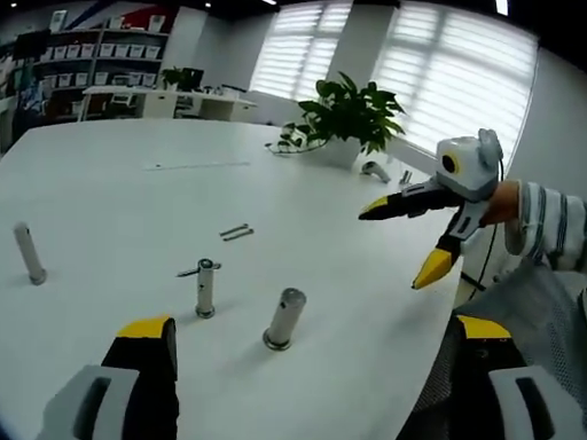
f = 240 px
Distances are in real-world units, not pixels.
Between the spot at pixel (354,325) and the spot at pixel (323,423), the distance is 12.2 centimeters.
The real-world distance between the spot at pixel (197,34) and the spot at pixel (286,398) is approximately 584.1 centimeters.
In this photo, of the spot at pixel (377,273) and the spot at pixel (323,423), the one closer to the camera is the spot at pixel (323,423).
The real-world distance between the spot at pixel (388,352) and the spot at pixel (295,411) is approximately 12.4 centimeters.
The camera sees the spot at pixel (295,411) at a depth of 14.7 centimeters.
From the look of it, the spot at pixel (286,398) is 15.7 centimeters from the camera.
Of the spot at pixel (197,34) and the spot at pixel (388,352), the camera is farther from the spot at pixel (197,34).
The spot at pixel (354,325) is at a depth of 24.6 centimeters.
